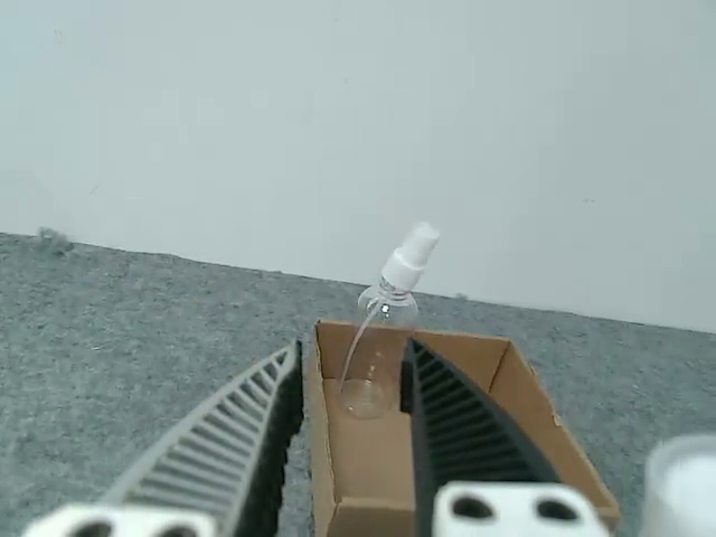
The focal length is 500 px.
Q1. Which is nearest the camera out of pixel x=172, y=113 and pixel x=694, y=203?
A1. pixel x=172, y=113

Q2. Quick one: depth of the pale wall at x=358, y=112? I need it in cm. Leave out the unit.
A2. 46.8

Q3. The pale wall at x=358, y=112 to pixel x=172, y=113, how far? I need it in cm. Leave out the unit.
A3. 16.9

Q4. Distance from pixel x=578, y=165 to pixel x=694, y=203? I need it in cm. Leave out the unit.
A4. 14.3

Q5. what is distance of pixel x=31, y=411 to the camera
I need it in cm. Leave out the unit.
A5. 32.1

Q6. Guess how far pixel x=128, y=337 is from the lens. I need it in cm. Leave out the unit.
A6. 38.8

Q7. Find the real distance, not the image one, between pixel x=176, y=114 and pixel x=34, y=445. I need it in cm. Leave out the unit.
A7. 29.4

